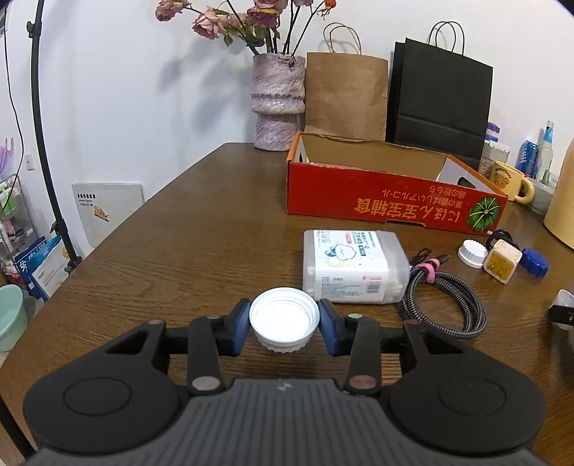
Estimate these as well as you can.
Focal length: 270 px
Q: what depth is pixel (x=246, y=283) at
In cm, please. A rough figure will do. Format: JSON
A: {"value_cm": 23}
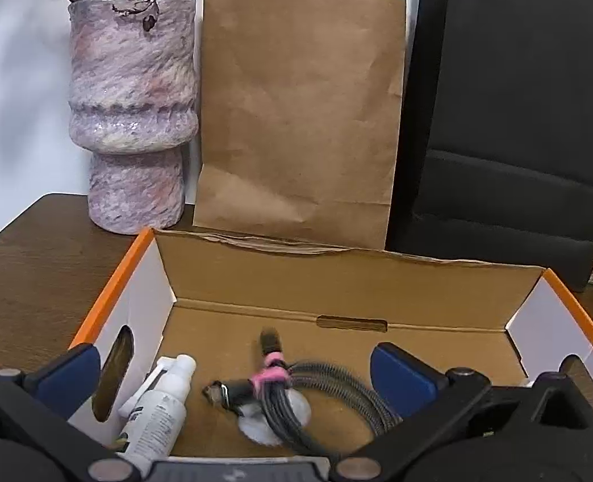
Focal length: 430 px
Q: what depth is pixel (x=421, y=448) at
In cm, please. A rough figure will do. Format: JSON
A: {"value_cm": 7}
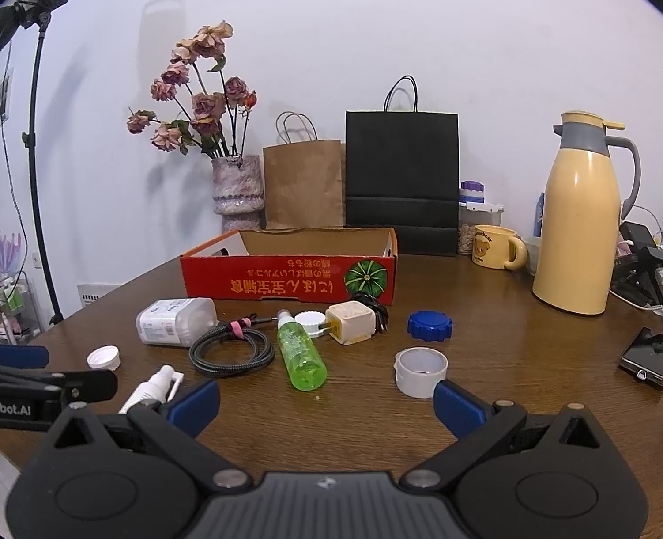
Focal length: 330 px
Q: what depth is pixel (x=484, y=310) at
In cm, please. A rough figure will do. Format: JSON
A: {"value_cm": 42}
